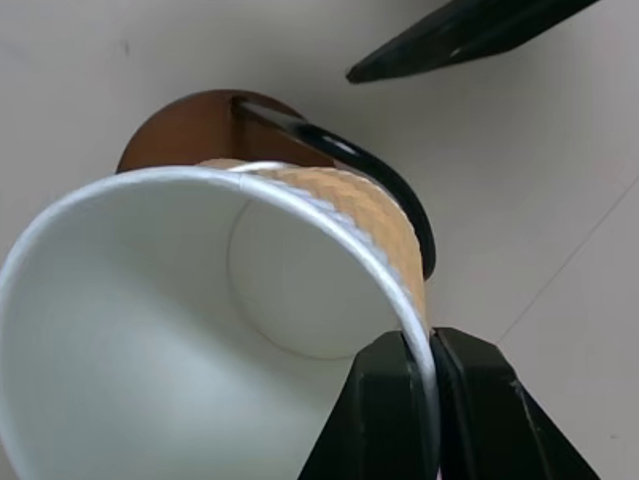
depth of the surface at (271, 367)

158mm

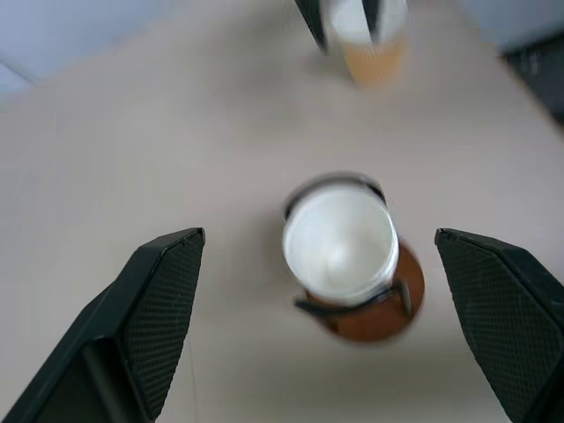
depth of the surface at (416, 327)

279mm

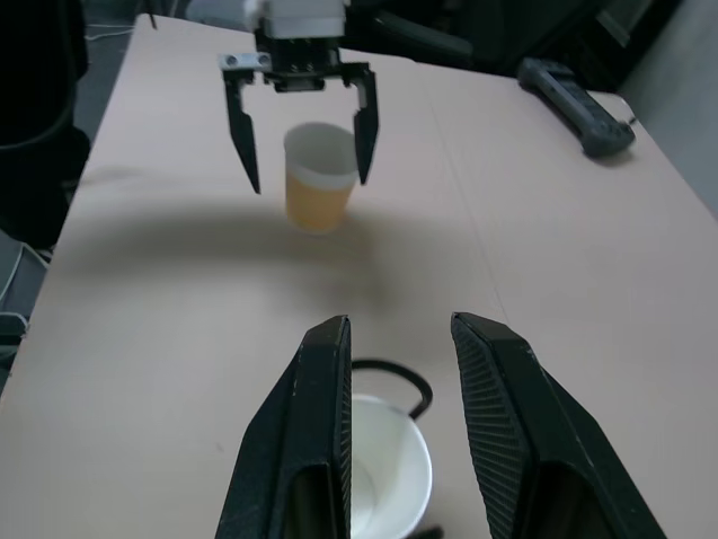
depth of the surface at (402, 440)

247mm

